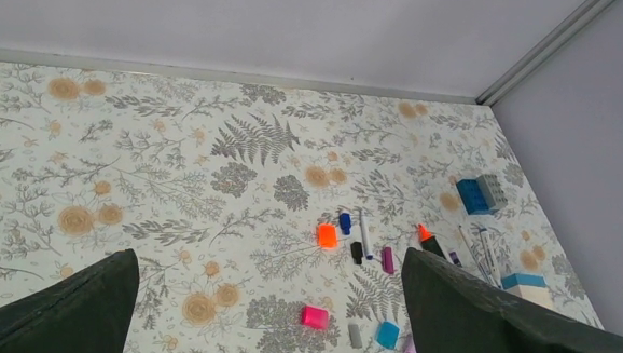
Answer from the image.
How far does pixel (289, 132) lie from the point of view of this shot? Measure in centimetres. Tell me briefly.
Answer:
Estimated at 76.4 cm.
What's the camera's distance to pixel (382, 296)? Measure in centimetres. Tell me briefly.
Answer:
67.4 cm, roughly.
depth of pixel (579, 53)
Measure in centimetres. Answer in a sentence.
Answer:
That's 92.8 cm.
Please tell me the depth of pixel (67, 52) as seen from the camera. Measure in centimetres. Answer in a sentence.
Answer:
The camera is 64.8 cm from pixel (67, 52).
